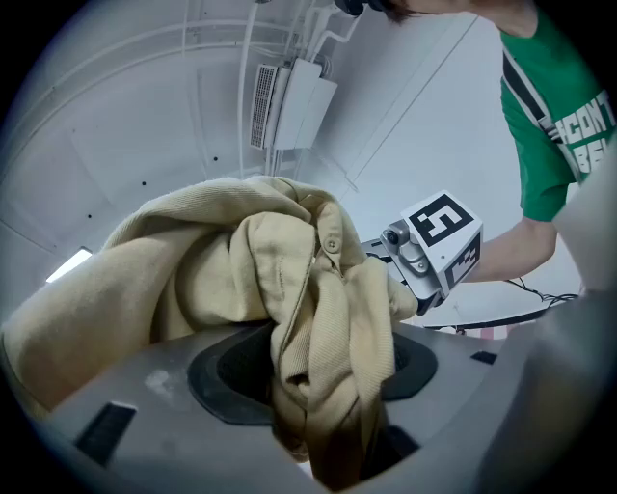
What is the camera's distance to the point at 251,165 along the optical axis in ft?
6.427

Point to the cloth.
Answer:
[323,387]

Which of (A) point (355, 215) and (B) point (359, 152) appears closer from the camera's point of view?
(B) point (359, 152)

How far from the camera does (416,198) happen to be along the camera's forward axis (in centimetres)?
114.5

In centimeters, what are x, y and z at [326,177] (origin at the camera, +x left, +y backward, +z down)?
(-21.6, -199.2, -100.8)

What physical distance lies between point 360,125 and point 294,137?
2.443 feet

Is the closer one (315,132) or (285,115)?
(285,115)

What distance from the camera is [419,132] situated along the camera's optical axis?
2.814 ft

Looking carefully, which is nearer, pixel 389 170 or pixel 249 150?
pixel 389 170

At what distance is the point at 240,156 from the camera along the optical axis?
56.94 inches

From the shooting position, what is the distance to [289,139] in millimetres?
1462

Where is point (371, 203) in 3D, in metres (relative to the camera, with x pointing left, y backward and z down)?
(-0.699, -1.587, -0.504)

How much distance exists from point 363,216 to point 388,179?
22.02 inches

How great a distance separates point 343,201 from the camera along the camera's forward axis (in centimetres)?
193.3

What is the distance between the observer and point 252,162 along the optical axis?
6.352 feet

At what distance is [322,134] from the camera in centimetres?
169.1

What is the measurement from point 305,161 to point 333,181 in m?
0.697

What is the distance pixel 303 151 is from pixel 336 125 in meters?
0.702
